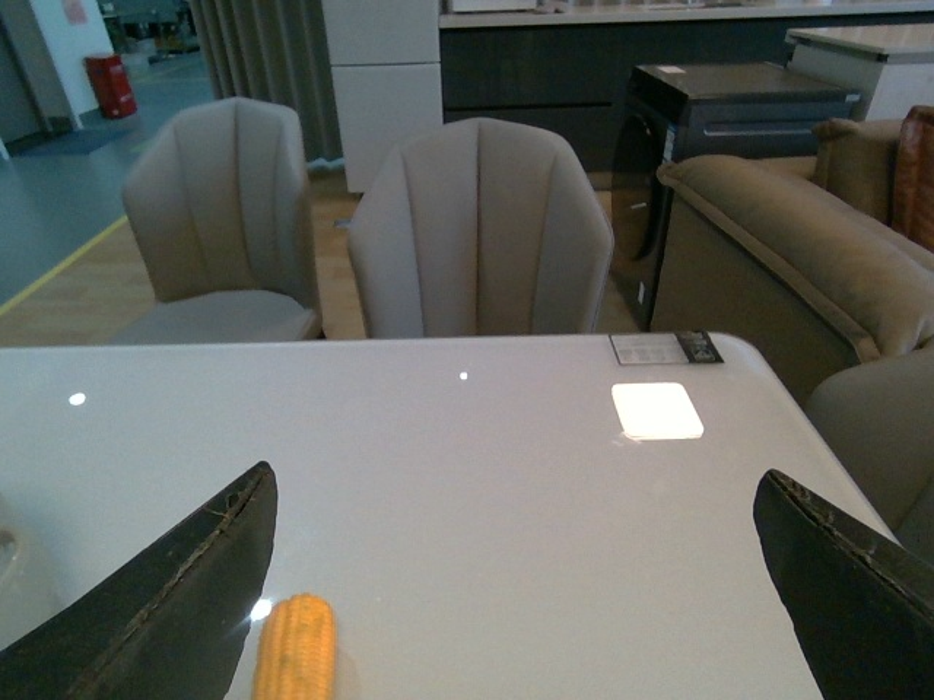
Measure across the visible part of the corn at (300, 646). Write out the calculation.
True size ~ 4.8 cm
Opposite edges: (259, 646), (336, 646)
Size in pixels = 336 - 259 = 77 px
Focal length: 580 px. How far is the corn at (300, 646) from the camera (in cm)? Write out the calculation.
Depth = focal length * true size / size in pixels = 580 * 4.8 / 77 = 36.2 cm
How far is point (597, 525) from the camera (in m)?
0.543
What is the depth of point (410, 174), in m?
1.049
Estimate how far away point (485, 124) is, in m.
1.046
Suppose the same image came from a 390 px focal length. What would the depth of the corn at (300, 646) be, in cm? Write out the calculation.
Depth = focal length * true size / size in pixels = 390 * 4.8 / 77 = 24.3 cm
